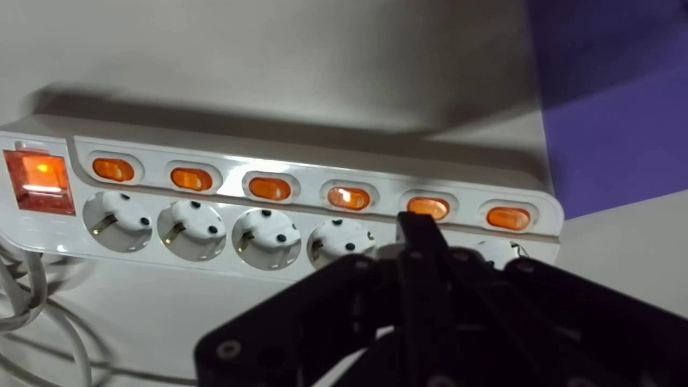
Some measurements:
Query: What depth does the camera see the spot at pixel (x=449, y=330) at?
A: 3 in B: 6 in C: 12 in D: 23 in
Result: A
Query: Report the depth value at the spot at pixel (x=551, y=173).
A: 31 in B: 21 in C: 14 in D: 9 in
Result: D
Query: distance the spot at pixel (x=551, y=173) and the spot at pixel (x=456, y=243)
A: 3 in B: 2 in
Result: A
